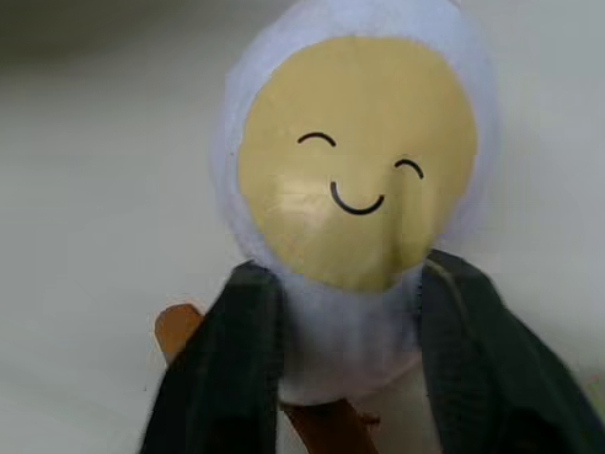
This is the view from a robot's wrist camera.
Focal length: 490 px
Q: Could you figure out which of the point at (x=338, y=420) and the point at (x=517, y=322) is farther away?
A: The farther one is the point at (x=338, y=420).
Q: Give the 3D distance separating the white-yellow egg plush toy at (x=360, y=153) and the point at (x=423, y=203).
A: Around 1.5 cm, point to point.
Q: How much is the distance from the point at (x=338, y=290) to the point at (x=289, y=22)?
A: Approximately 5.6 cm.
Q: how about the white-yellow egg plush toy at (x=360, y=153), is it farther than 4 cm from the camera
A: Yes
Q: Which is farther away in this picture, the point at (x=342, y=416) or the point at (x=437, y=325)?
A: The point at (x=342, y=416) sits farther back.
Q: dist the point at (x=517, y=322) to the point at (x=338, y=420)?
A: I get 4.6 cm.
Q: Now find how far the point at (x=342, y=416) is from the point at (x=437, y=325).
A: About 3.5 cm apart.
